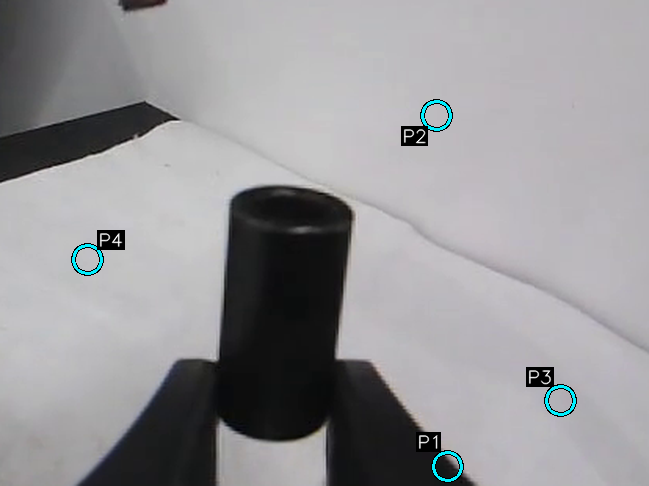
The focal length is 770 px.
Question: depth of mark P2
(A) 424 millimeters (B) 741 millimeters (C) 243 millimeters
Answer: (B) 741 millimeters

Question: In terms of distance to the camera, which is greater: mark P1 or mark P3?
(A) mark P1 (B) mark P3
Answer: (B) mark P3

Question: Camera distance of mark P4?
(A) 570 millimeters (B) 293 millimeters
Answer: (A) 570 millimeters

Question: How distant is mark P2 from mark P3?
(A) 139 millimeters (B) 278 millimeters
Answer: (B) 278 millimeters

